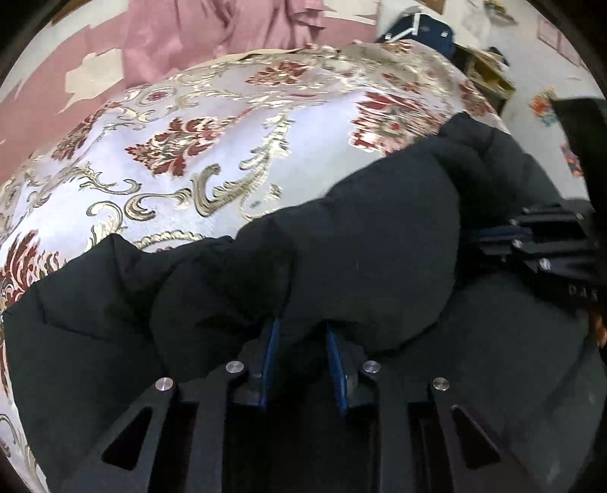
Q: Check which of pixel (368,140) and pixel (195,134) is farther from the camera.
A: Pixel (195,134), by depth.
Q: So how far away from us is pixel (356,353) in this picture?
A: 86mm, roughly.
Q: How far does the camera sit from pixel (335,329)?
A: Roughly 104mm from the viewpoint.
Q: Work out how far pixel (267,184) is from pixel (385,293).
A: ~121mm
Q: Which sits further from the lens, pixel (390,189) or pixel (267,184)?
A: Pixel (267,184), I'd say.
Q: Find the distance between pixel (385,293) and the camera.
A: Its depth is about 109mm.
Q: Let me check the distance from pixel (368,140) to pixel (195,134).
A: My estimate is 234mm.
